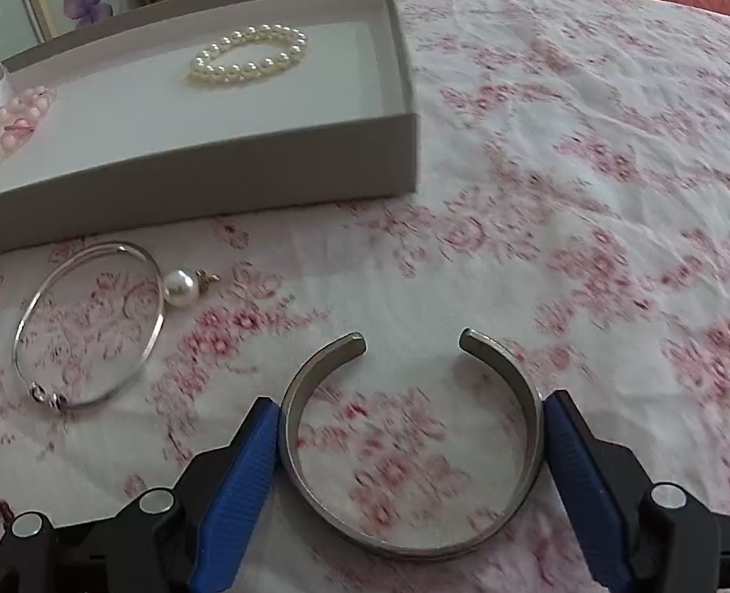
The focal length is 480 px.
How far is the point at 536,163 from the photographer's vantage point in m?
0.177

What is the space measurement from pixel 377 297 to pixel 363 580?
8.2 centimetres

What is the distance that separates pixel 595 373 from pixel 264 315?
100 mm

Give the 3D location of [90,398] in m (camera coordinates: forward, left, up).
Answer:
(0.135, 0.089, -0.033)

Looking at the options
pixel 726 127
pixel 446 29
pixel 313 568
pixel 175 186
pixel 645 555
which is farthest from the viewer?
pixel 446 29

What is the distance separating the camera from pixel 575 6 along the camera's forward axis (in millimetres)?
289

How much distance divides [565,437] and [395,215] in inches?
3.88

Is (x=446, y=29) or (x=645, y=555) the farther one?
(x=446, y=29)

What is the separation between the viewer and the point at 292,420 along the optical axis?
121mm

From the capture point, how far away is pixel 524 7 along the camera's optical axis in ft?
0.947

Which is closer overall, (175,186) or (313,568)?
(313,568)

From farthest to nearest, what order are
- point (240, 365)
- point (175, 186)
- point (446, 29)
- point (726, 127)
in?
point (446, 29) > point (726, 127) > point (175, 186) > point (240, 365)

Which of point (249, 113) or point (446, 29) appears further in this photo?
point (446, 29)

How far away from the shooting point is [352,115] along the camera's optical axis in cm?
20.6

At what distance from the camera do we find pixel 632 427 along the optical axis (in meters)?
0.112

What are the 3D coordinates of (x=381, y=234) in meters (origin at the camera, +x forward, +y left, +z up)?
(0.162, -0.006, 0.021)

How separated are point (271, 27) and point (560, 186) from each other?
8.17 inches

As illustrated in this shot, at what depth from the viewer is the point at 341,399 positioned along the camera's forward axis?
128 millimetres

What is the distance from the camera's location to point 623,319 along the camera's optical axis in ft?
0.433

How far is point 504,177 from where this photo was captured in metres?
0.174

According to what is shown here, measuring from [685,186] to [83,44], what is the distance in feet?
1.316

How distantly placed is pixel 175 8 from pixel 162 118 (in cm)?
12.3

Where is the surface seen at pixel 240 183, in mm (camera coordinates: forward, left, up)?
(161, 44, 39)
